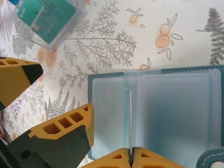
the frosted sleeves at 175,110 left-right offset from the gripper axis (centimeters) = right by 3.4
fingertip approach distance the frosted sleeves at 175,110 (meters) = 0.040
